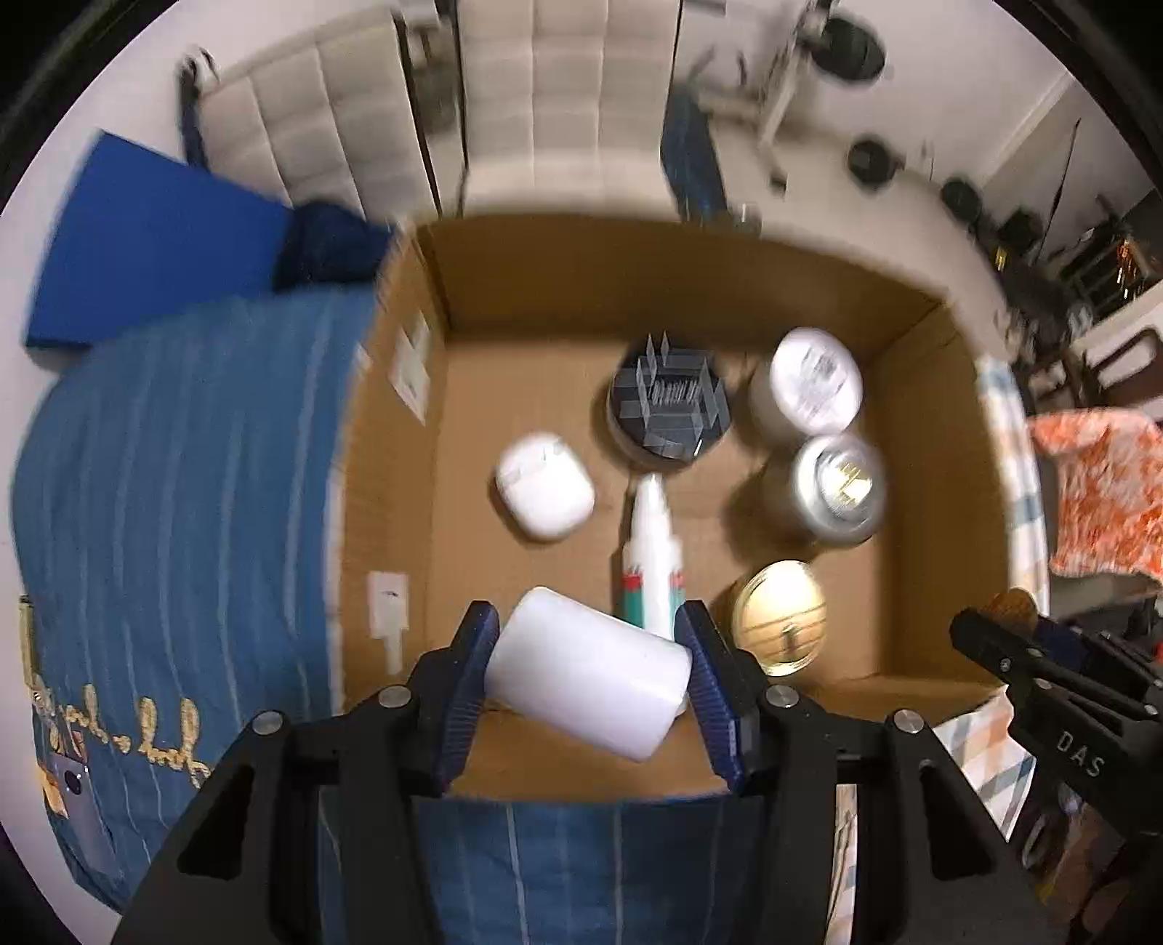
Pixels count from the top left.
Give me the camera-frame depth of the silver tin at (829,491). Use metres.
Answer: 0.215
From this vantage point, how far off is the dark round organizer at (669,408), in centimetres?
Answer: 25.6
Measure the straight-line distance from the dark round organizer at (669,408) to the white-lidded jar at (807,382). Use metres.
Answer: 0.090
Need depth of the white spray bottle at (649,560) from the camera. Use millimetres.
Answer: 233
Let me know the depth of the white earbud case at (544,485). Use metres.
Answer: 0.248
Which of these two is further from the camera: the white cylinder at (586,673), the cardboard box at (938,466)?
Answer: cardboard box
